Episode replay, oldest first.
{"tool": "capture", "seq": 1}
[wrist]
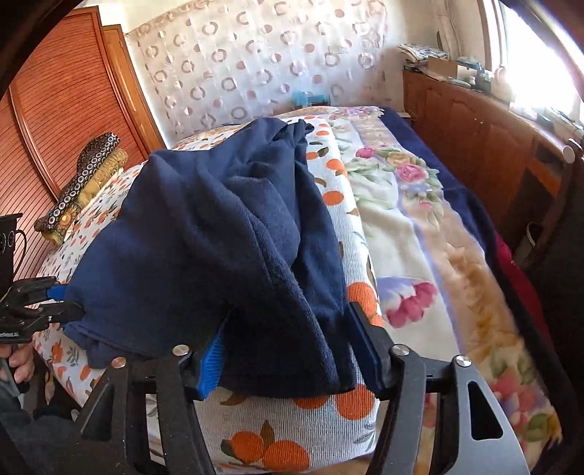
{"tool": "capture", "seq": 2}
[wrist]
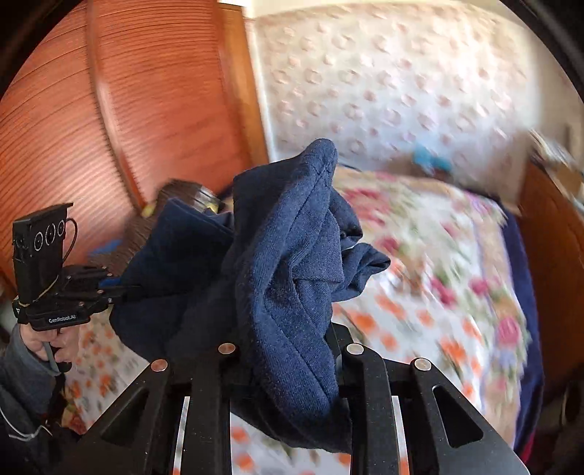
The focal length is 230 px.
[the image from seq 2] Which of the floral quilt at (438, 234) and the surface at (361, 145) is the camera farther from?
The surface at (361, 145).

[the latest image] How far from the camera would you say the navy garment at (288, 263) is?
9.3cm.

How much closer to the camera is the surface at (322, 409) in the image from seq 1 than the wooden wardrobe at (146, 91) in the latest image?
60.8cm.

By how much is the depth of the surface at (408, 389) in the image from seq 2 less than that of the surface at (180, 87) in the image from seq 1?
153.9cm.

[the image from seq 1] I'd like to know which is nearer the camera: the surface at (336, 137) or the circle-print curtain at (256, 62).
The surface at (336, 137).

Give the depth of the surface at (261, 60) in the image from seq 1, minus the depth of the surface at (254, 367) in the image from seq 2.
138.9cm.

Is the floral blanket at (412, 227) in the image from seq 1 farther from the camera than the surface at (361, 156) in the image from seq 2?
No.

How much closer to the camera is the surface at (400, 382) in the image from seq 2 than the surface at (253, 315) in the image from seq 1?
4.7cm.

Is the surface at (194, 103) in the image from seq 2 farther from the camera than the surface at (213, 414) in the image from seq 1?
Yes.

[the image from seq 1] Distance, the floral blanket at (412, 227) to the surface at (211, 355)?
52.6cm.

